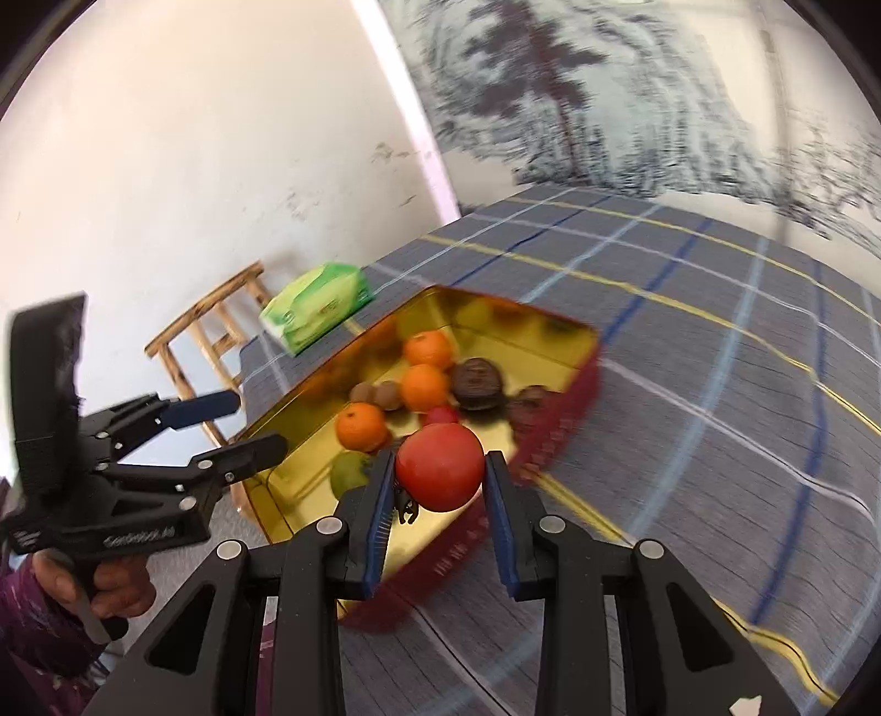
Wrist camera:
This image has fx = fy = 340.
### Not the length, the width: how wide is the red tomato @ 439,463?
That'd be about 2.9 cm.

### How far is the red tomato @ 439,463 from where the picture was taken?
I'd estimate 10.4 cm.

